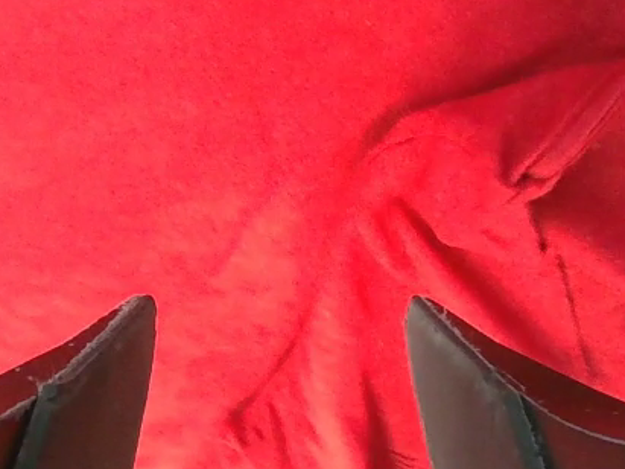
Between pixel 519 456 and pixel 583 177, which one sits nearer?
pixel 519 456

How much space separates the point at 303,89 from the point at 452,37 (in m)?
0.054

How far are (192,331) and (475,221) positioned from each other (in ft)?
0.463

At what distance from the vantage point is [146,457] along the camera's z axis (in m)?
0.329

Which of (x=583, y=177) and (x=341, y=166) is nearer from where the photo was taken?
(x=583, y=177)

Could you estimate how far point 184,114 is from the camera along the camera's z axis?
0.759ft

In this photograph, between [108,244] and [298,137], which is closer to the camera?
[298,137]

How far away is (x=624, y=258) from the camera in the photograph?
0.210 m

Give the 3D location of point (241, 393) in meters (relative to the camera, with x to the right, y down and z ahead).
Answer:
(-0.034, 0.076, 0.284)

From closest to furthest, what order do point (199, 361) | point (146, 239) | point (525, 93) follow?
point (525, 93) → point (146, 239) → point (199, 361)

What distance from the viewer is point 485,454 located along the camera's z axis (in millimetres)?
95

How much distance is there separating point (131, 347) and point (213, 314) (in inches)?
5.86

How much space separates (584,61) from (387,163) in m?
0.071

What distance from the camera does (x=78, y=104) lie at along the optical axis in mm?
243

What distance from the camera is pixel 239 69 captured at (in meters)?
0.217

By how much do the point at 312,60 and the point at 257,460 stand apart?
0.189 metres

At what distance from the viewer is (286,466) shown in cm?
28.0

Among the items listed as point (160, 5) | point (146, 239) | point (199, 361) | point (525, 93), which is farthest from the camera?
point (199, 361)

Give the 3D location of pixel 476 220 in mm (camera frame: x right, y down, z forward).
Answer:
(59, -5, 218)

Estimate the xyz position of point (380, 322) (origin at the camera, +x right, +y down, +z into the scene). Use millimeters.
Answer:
(28, 36, 249)

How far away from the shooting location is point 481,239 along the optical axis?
0.222 meters

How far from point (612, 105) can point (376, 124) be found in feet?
0.245

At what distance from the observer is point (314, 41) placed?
20.6 centimetres
